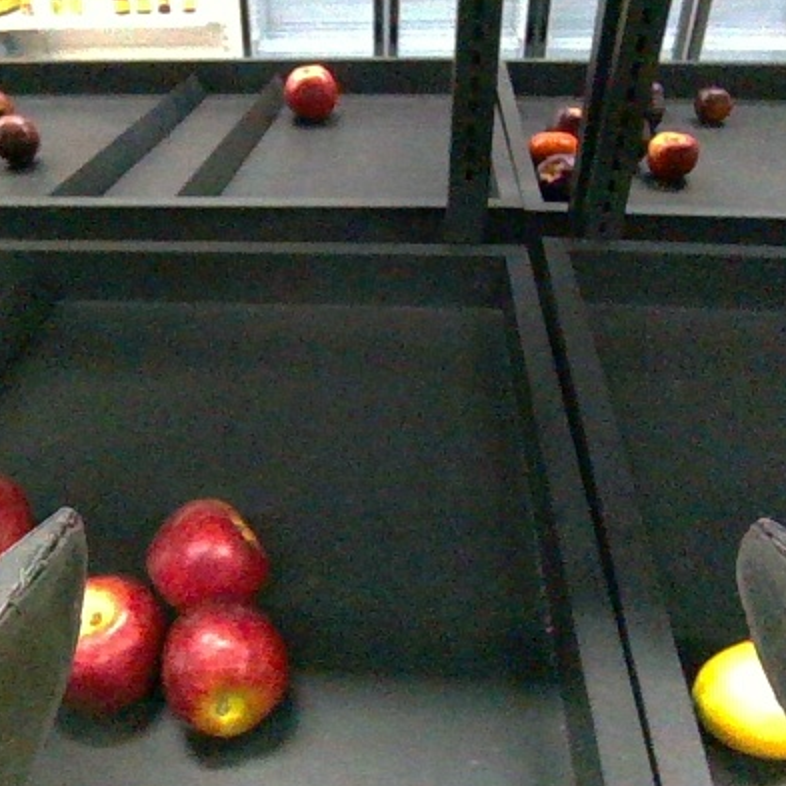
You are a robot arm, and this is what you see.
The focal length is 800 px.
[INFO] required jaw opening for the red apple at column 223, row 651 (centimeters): 7.6
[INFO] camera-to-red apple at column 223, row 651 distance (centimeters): 48.1
